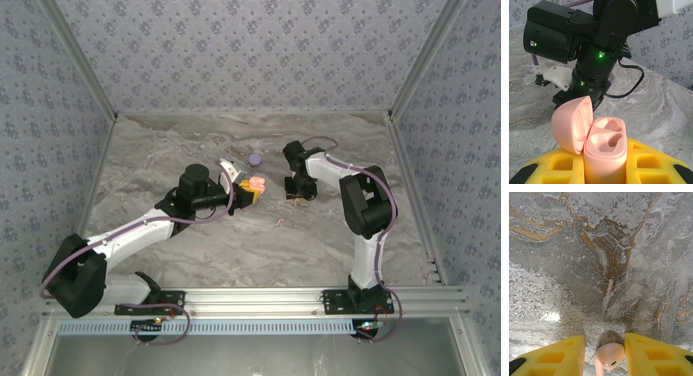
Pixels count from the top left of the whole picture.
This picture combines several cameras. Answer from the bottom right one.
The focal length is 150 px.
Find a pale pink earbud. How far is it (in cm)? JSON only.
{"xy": [610, 356], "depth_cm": 8.9}
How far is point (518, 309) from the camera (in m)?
0.089
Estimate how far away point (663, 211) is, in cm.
6.7
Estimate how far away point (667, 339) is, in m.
0.092
